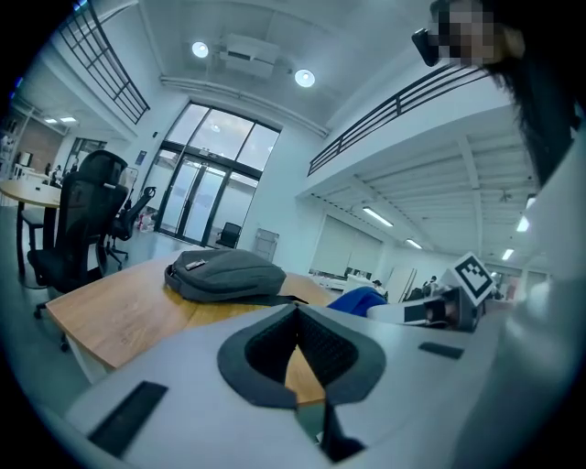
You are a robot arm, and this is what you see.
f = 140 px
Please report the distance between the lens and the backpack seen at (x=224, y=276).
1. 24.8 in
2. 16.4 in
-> 2
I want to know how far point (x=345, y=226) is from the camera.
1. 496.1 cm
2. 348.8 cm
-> 1
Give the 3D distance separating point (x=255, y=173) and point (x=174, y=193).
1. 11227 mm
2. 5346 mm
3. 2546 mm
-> 3
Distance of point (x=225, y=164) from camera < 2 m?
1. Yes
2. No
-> 2
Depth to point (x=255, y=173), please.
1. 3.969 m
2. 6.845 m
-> 1
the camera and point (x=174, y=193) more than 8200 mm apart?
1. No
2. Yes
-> 1
